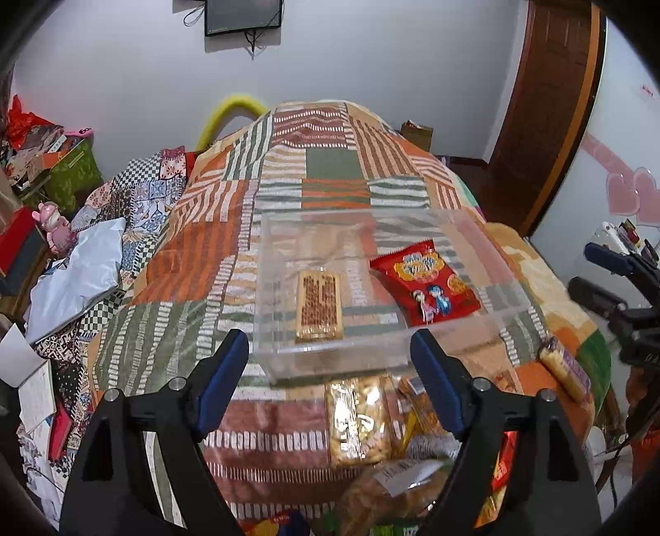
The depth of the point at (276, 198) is 39.7 cm.
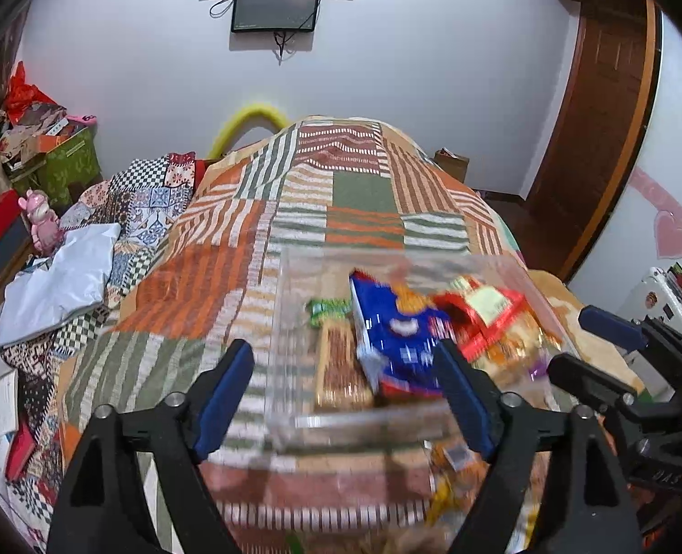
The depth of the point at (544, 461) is 15.6 cm.
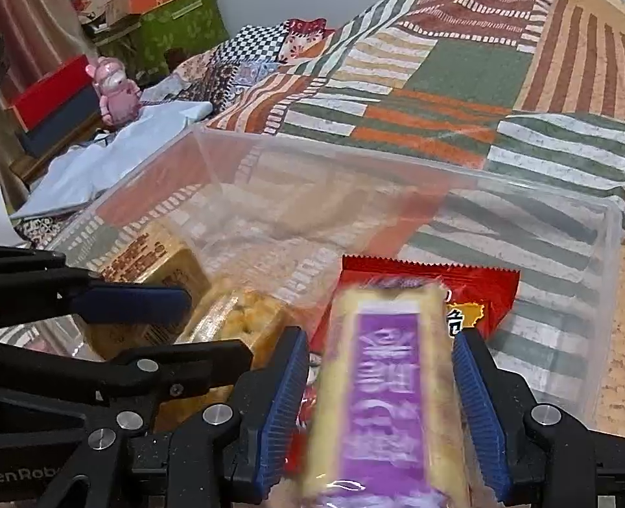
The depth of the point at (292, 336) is 11.2 cm.
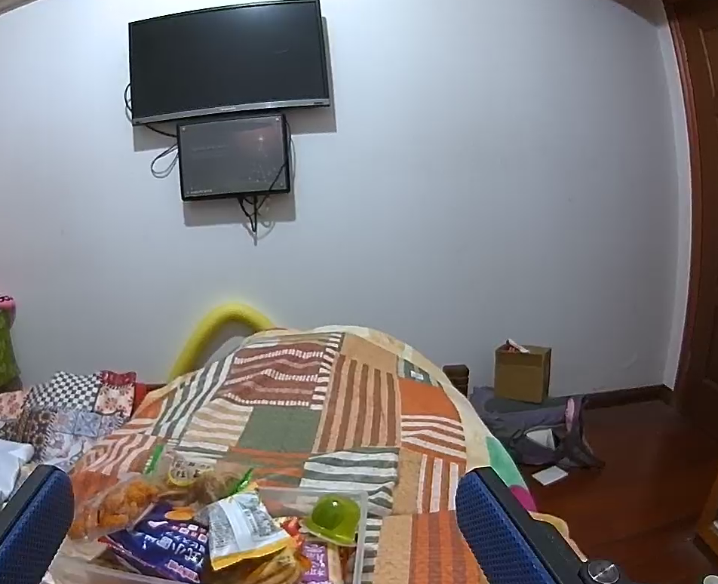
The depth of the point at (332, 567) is 32.4 cm.
